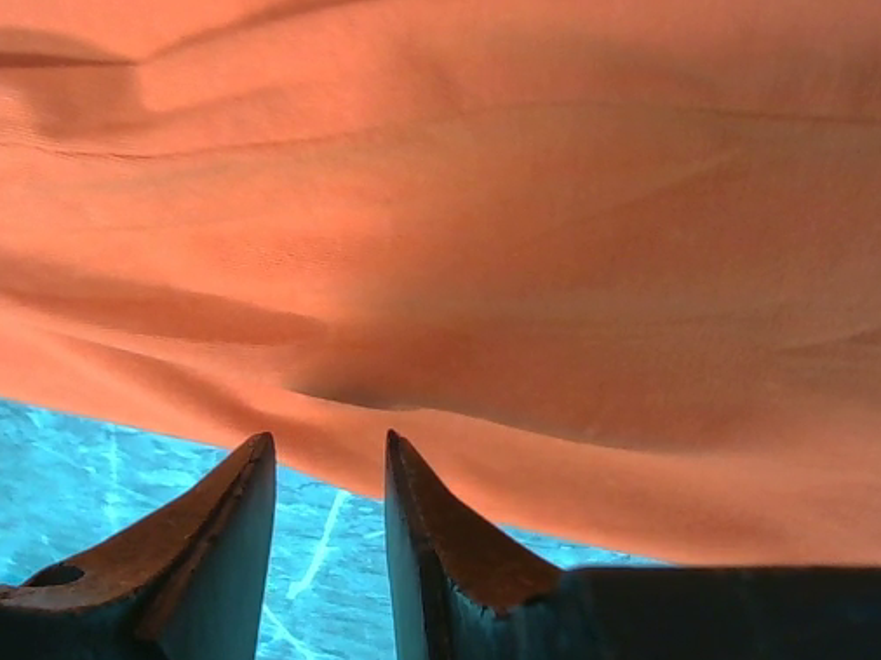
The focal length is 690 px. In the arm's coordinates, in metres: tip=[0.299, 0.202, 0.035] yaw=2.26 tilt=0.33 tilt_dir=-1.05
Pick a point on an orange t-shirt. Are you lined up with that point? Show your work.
Orange t-shirt: pixel (544, 213)
Where the gripper would land: (347, 404)
Error right in the image ≈ 0.033 m
Error up in the image ≈ 0.058 m
Image right, in the arm's axes = (cos(yaw), sin(yaw)) = (cos(2.26), sin(2.26)) = (-0.636, 0.772)
Image up, in the arm's axes = (-sin(yaw), cos(yaw)) = (-0.772, -0.636)
Move = error right × image right + error up × image up = 0.033 × (-0.636, 0.772) + 0.058 × (-0.772, -0.636) = (-0.066, -0.011) m
Goal = tip + move = (0.299, 0.202) + (-0.066, -0.011) = (0.233, 0.191) m
Length of the move = √((-0.066)² + (-0.011)²) = 0.067 m
Lined up (within 0.02 m)? 0.067 ≥ 0.02, so no
